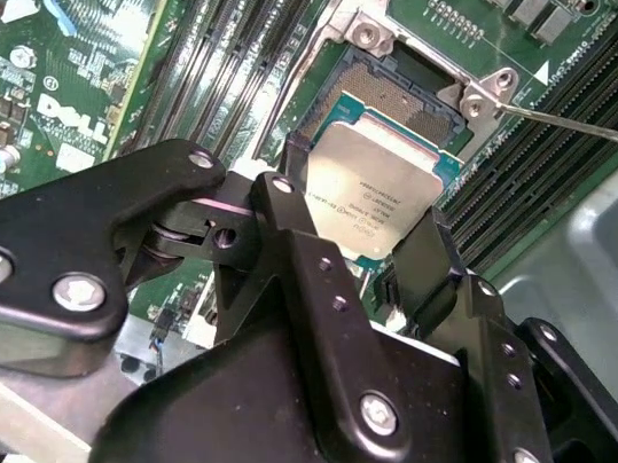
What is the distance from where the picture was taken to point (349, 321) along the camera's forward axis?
76 millimetres

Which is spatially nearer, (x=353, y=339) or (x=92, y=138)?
(x=353, y=339)

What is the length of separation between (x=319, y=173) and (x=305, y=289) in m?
0.071

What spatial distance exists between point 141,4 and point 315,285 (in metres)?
0.123

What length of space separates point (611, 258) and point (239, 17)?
0.160 meters

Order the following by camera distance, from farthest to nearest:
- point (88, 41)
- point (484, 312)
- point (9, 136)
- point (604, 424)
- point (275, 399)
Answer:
point (9, 136) → point (88, 41) → point (484, 312) → point (604, 424) → point (275, 399)

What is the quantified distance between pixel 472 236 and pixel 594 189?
0.052 metres

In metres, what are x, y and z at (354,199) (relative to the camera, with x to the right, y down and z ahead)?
(0.015, -0.010, 0.147)

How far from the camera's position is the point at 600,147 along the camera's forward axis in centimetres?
16.5

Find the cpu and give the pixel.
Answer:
(374, 190)

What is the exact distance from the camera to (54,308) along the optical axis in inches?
2.30

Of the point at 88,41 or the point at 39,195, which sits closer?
the point at 39,195

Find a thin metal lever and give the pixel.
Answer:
(597,131)

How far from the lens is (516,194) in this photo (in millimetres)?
181

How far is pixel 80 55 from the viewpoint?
15.9cm

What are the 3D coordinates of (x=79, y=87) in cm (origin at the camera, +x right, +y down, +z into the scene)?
(-8.4, -5.3, 16.6)

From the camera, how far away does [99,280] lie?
6.6 cm

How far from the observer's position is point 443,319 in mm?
121

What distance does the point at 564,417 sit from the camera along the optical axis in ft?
0.321
